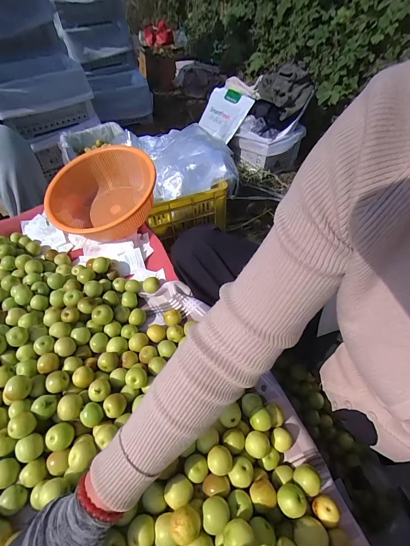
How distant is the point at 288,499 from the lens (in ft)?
1.105

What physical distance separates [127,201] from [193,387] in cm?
61.5

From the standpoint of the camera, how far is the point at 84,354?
50.2 cm

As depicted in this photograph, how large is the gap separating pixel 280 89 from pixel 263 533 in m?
1.638

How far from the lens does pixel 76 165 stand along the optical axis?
0.748 metres

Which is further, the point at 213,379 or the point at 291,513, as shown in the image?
the point at 291,513

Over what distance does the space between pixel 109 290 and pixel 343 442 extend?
0.587 m

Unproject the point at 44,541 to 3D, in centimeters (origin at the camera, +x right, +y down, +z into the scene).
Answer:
(-16.1, 26.8, 28.6)

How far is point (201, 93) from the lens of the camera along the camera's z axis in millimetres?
2215

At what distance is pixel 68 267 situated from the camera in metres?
0.637

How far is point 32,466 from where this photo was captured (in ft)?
1.299

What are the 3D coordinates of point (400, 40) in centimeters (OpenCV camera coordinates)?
(92.7, -110.2, 135.4)

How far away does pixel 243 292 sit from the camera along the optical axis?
0.893 feet

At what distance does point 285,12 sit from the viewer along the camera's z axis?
1.618m

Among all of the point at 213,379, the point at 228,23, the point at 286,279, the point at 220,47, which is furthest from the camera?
the point at 220,47

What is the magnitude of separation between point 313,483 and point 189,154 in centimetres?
99.5

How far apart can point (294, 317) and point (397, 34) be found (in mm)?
1794

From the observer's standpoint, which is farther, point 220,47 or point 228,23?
point 220,47

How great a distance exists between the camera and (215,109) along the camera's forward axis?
5.212 ft

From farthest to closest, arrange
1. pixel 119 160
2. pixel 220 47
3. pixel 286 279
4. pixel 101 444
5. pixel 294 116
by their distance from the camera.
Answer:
1. pixel 220 47
2. pixel 294 116
3. pixel 119 160
4. pixel 101 444
5. pixel 286 279

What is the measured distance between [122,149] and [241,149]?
1.035m

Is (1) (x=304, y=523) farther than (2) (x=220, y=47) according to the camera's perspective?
No

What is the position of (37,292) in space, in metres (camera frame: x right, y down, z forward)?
(-0.338, 0.038, 0.577)
